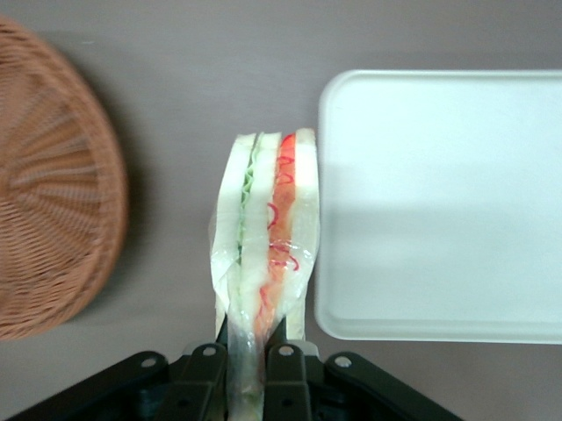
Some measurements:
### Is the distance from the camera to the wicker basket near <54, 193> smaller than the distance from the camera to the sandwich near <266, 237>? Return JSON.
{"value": false}

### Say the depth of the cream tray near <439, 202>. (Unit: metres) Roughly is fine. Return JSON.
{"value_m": 0.33}

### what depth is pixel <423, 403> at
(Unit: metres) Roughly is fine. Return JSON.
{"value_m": 0.09}

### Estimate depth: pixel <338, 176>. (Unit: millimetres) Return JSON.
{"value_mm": 331}

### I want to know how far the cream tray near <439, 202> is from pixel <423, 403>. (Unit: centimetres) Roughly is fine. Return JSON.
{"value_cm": 28}

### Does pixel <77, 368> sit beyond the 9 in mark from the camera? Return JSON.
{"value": true}

